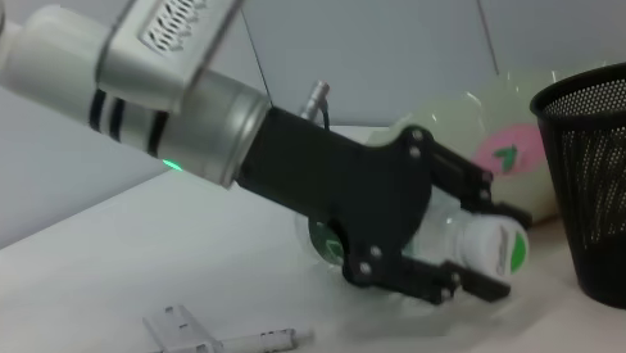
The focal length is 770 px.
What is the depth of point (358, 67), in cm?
85.4
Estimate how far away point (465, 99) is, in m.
0.643
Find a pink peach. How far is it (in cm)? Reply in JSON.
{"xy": [507, 152], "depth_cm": 50.0}
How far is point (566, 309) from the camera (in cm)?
40.4
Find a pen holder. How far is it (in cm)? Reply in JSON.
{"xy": [595, 188], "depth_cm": 37.5}
